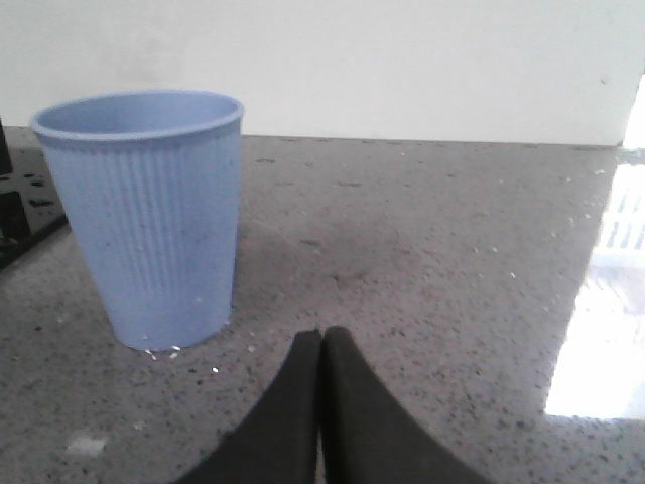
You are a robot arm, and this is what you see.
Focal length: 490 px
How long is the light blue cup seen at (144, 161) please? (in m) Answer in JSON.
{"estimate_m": 0.123}
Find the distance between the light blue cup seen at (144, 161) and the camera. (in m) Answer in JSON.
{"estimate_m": 0.181}
